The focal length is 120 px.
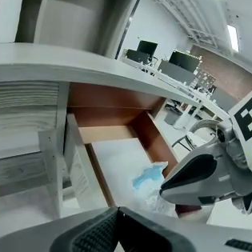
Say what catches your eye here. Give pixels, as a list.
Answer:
- slim white vase [10, 9]

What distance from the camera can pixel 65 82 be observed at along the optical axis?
0.119 meters

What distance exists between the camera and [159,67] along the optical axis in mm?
2505

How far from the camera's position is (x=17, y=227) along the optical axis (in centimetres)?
29.5

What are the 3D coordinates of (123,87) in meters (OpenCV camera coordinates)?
(-0.002, -0.037, 0.116)

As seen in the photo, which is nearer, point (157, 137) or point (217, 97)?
point (157, 137)

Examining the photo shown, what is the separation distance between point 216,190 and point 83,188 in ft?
0.501

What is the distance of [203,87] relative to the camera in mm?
2087

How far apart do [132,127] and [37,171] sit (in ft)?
1.346

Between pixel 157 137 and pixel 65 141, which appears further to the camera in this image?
pixel 157 137

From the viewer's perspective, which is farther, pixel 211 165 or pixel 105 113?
pixel 105 113

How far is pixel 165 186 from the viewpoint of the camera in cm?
16.2

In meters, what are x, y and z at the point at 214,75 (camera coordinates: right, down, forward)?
(3.481, -2.111, 4.207)

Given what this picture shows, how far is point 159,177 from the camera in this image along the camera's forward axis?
18.8 centimetres

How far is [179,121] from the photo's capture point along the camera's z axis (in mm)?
2338

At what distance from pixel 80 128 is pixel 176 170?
0.186 m

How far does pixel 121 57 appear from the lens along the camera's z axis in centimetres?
336.0

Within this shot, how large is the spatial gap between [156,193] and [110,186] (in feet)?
0.236
